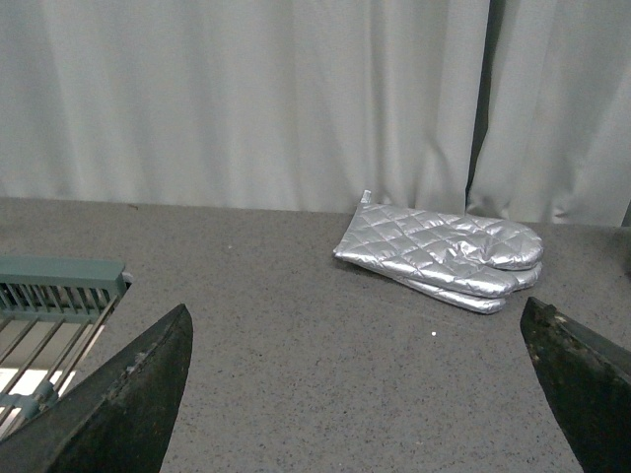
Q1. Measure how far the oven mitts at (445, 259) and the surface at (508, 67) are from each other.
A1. 0.262 metres.

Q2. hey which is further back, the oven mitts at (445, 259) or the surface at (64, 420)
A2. The oven mitts at (445, 259).

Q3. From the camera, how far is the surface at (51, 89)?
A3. 0.570 metres.

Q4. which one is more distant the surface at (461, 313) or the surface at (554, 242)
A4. The surface at (554, 242).

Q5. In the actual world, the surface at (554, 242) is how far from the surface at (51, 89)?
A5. 0.786 metres.

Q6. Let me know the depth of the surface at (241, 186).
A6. 0.641 metres.

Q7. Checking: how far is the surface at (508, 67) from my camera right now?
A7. 0.503 metres.

